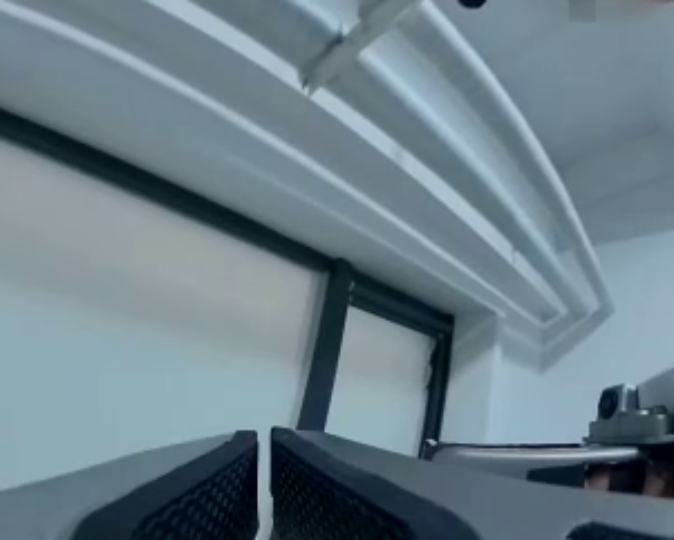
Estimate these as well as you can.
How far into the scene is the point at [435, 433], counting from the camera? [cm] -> Roughly 179.6 cm
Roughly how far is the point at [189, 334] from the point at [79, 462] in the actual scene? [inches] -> Roughly 20.7 in
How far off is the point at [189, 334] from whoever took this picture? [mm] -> Roughly 1010 mm
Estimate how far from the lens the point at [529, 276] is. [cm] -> Roughly 187.6 cm
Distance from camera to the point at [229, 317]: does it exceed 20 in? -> Yes
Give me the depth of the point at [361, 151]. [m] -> Roughly 1.092 m
